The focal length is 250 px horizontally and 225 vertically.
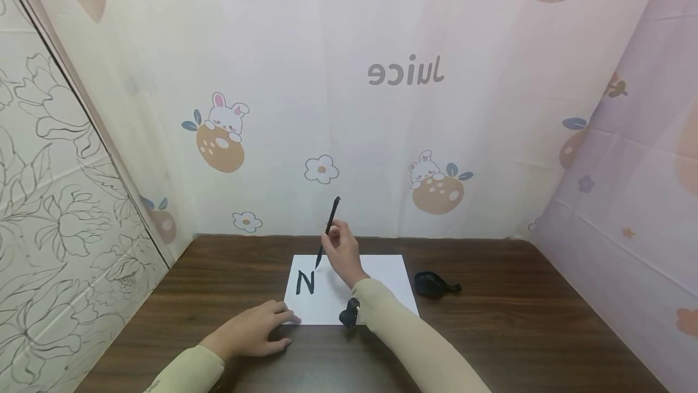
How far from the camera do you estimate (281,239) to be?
0.767 m

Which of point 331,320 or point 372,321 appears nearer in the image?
point 372,321

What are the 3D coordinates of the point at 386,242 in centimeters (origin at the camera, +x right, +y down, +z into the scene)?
(13.7, 14.7, 75.2)

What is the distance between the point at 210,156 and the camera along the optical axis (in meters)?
0.626

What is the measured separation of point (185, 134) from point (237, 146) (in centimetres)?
13.6

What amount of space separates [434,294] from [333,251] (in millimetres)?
266

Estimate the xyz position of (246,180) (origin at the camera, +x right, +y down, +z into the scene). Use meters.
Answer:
(-0.239, -0.047, 0.652)

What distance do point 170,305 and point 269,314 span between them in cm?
25.9

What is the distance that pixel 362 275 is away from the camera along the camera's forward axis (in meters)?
0.521

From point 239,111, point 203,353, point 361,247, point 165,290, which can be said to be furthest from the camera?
point 361,247

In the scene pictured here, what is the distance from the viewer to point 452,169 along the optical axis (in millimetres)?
625

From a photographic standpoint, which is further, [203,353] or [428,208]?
[428,208]

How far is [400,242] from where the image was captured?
74.2cm

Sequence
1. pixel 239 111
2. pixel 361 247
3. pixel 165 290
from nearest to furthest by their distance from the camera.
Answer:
pixel 239 111 < pixel 165 290 < pixel 361 247

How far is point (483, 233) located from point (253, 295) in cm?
66.1

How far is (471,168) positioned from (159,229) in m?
0.774

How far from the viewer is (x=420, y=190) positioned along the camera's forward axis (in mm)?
680

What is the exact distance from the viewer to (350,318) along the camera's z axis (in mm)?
486

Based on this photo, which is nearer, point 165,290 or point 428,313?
point 428,313

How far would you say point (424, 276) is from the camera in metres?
0.614

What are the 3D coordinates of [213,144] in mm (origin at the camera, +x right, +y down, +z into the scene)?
(-300, -139, 602)

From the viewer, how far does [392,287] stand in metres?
1.022

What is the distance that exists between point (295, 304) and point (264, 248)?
0.221 metres
